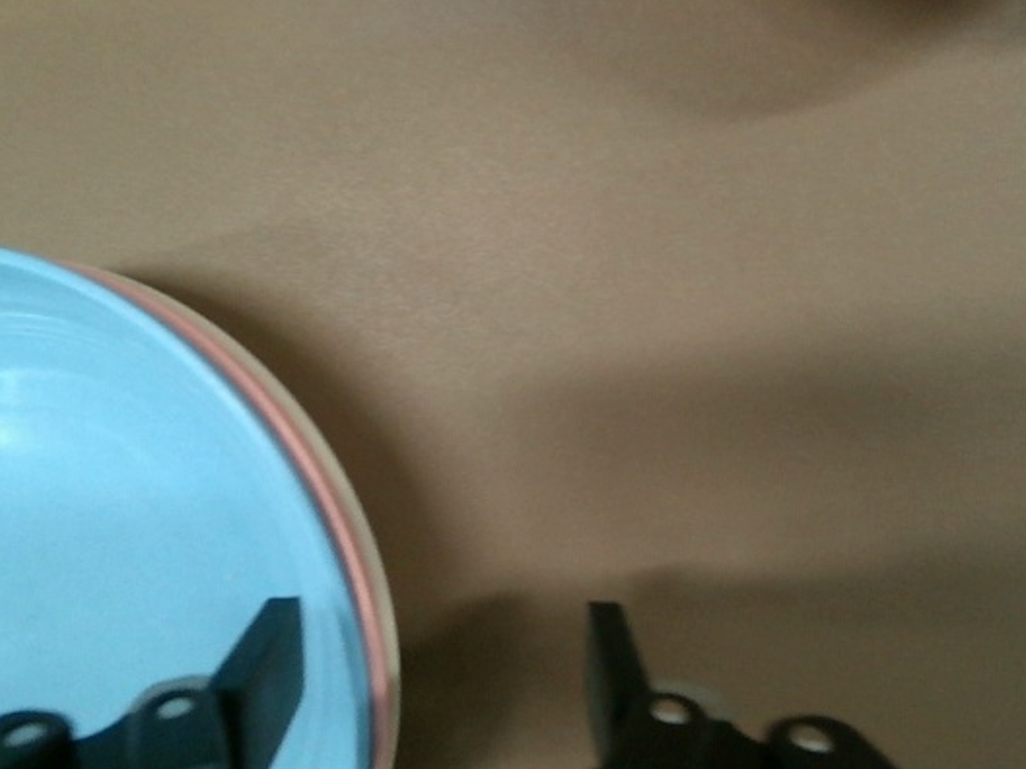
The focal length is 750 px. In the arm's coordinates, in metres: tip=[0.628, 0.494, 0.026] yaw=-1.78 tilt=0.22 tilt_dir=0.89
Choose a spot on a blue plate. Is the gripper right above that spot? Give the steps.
Blue plate: at (90, 513)
Going straight down, the gripper lands at: (477, 596)
Gap right in the picture ≈ -0.101 m
Gap up in the picture ≈ 0.023 m
Picture right, in the arm's axes = (cos(yaw), sin(yaw)) = (cos(-1.78), sin(-1.78)) = (-0.208, -0.978)
Picture up, in the arm's axes = (-sin(yaw), cos(yaw)) = (0.978, -0.208)
Move = gap right × picture right + gap up × picture up = -0.101 × (-0.208, -0.978) + 0.023 × (0.978, -0.208) = (0.044, 0.094) m
Goal = tip + move = (0.628, 0.494) + (0.044, 0.094) = (0.672, 0.588) m
Distance to move = √(0.044² + 0.094²) = 0.104 m
Lined up (within 0.02 m)? 0.104 ≥ 0.02, so no
